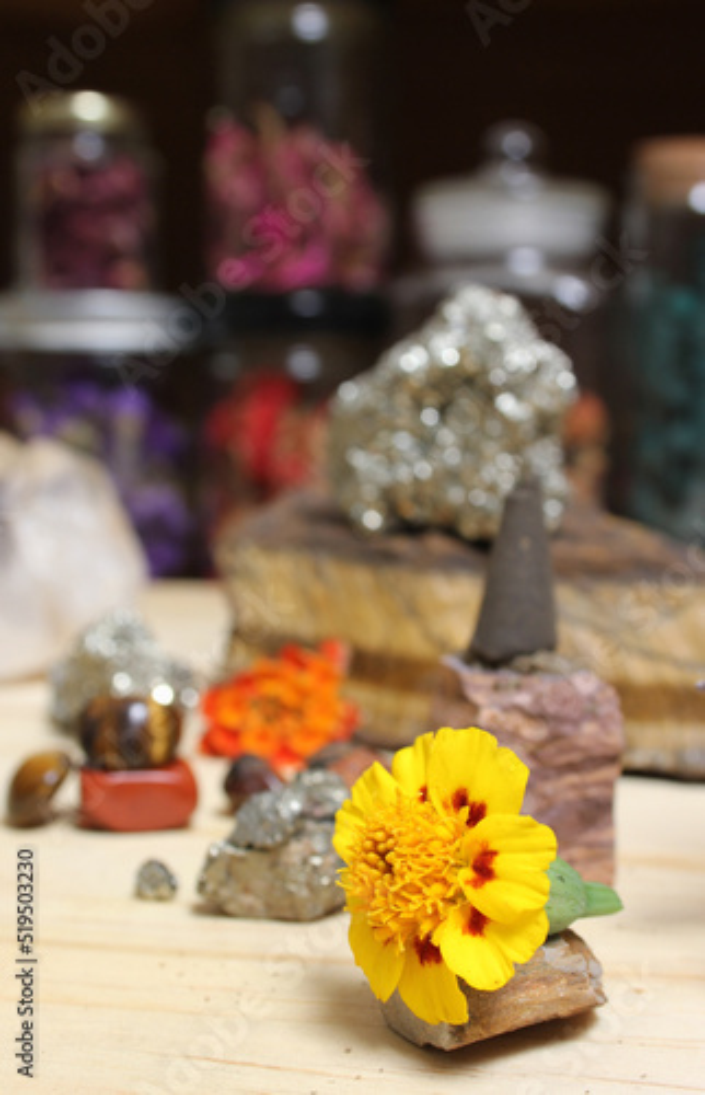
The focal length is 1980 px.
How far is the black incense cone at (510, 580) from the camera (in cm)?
36.1
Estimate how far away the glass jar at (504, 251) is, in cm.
60.6
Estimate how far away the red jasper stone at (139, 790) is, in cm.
38.6
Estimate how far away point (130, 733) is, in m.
0.387
